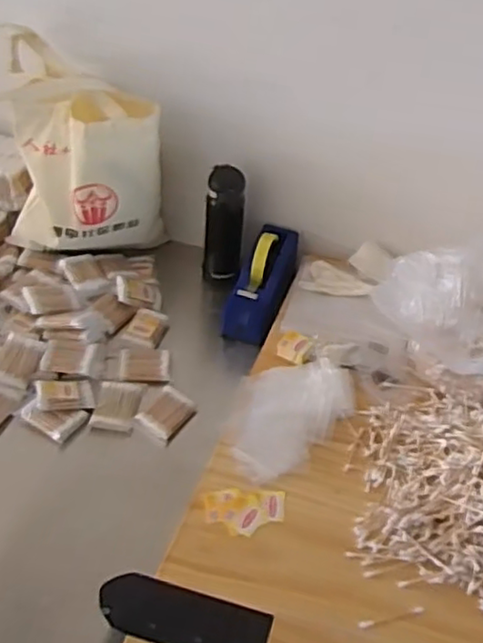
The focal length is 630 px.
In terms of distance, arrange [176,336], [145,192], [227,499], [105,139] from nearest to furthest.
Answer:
[227,499] < [105,139] < [145,192] < [176,336]

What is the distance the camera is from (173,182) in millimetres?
1160

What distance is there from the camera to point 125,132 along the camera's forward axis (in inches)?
37.50

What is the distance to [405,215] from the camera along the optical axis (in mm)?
1043

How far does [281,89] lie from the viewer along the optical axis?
1040mm

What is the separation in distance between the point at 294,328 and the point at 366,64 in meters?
0.439

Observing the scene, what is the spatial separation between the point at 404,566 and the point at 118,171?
686 mm

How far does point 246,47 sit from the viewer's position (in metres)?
1.031

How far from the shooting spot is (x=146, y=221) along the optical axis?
3.543 feet

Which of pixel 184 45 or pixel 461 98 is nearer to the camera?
pixel 461 98

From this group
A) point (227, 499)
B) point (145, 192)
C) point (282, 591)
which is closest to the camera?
point (282, 591)

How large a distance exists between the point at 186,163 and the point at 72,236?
9.98 inches

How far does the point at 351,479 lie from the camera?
79.0 centimetres

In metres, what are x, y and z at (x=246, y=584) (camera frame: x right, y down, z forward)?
(0.005, 0.279, 0.687)

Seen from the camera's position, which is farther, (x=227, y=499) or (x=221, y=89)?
(x=221, y=89)

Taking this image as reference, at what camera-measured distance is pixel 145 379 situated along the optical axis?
0.941 meters

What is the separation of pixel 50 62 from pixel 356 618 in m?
0.912

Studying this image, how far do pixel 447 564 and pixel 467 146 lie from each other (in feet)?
2.035

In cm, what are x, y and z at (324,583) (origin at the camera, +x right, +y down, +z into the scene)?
(8.9, 28.2, 69.4)

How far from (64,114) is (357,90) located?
466mm

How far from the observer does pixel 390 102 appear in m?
0.998

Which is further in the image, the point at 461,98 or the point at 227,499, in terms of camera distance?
the point at 461,98

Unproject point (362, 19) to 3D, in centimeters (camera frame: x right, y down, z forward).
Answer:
(18.9, -47.4, 96.2)
